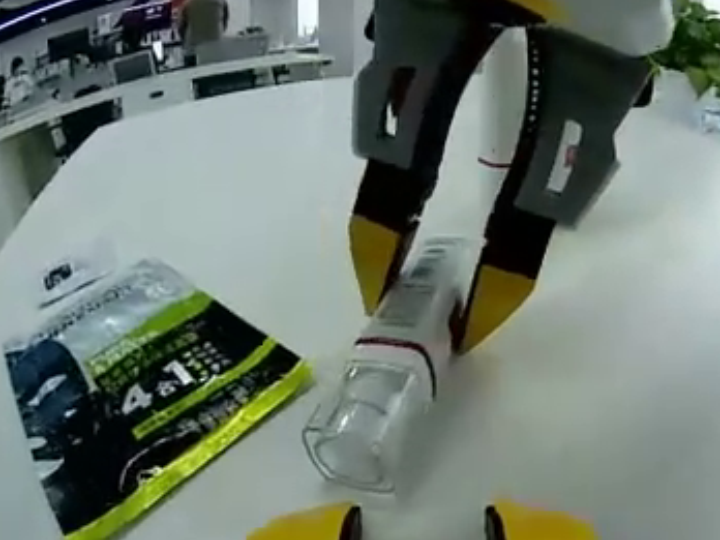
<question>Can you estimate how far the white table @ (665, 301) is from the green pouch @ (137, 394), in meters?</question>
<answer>0.27 m</answer>
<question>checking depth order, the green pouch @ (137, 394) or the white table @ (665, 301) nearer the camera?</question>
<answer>the green pouch</answer>
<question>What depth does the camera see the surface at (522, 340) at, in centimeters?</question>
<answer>18 cm</answer>
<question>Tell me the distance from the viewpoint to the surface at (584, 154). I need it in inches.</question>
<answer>5 in</answer>
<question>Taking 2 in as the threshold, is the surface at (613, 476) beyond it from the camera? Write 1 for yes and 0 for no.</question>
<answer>1</answer>
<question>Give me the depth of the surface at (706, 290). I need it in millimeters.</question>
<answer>206 mm</answer>
